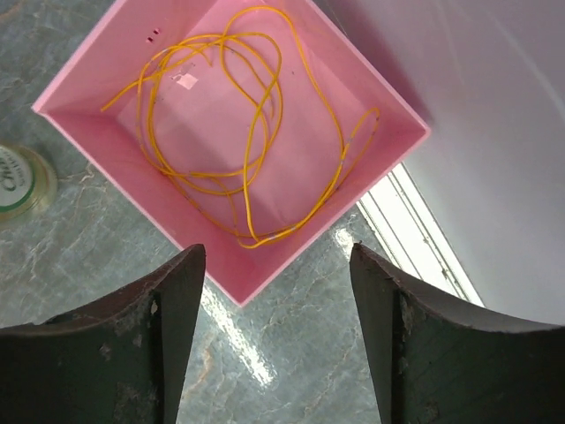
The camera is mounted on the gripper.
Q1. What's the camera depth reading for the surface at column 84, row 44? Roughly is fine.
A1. roughly 0.18 m

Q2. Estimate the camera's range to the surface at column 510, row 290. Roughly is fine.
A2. roughly 0.21 m

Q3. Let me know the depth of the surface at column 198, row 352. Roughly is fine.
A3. roughly 0.30 m

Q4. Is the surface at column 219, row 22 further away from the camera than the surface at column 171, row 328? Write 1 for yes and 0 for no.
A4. 1

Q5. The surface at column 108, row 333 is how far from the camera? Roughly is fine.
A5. roughly 0.07 m

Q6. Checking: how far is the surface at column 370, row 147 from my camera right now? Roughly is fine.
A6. roughly 0.25 m

